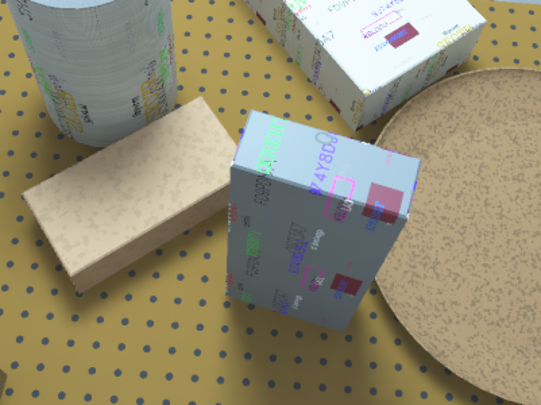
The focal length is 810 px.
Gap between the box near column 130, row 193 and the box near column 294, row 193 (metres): 0.023
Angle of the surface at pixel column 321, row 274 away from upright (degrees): 0
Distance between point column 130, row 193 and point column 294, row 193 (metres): 0.131
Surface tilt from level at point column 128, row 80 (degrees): 90
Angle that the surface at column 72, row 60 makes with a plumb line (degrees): 0
